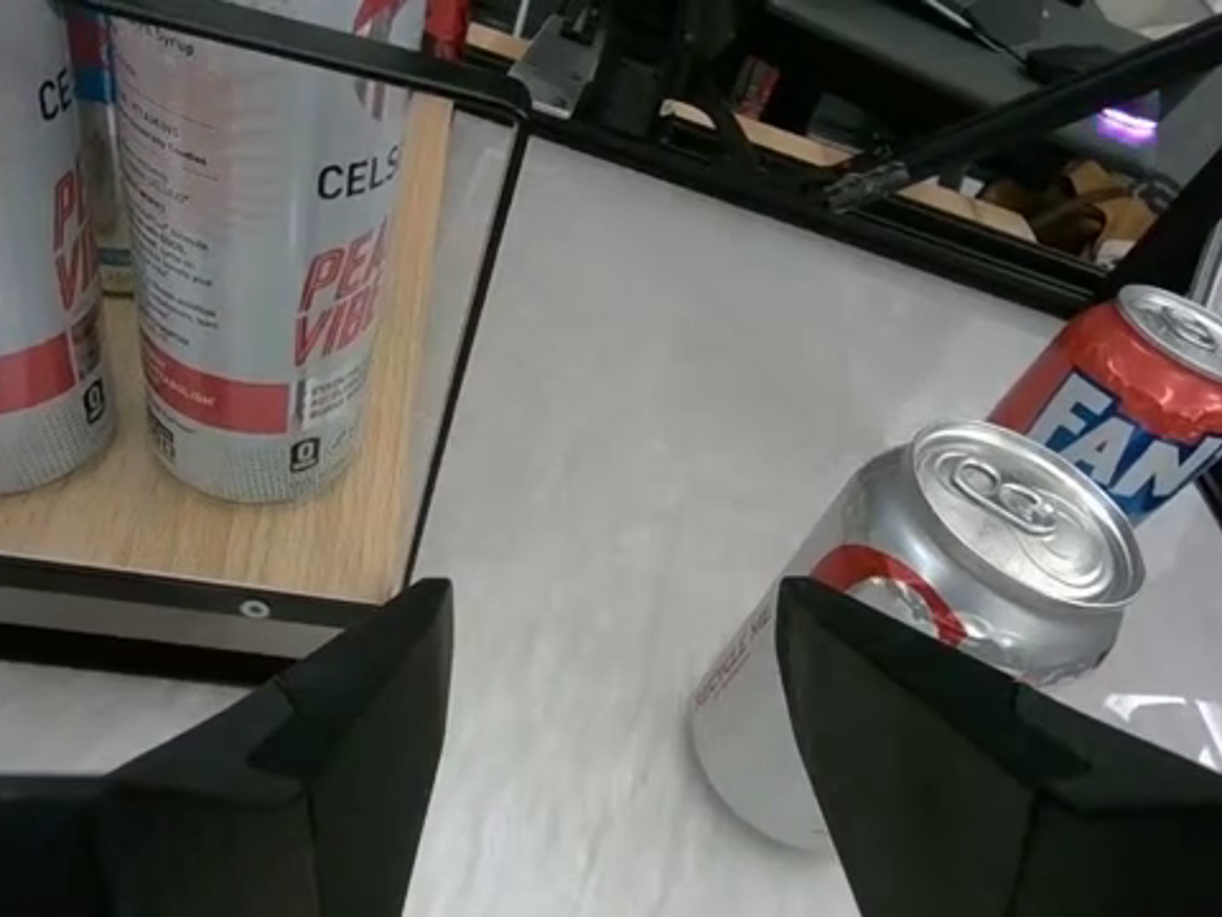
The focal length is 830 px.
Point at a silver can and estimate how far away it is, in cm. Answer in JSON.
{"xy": [258, 136], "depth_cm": 14.8}
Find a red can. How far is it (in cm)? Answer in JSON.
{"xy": [1134, 396], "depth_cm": 26.6}
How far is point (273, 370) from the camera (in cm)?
18.7
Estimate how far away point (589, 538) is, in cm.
30.9
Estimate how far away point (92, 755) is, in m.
0.21
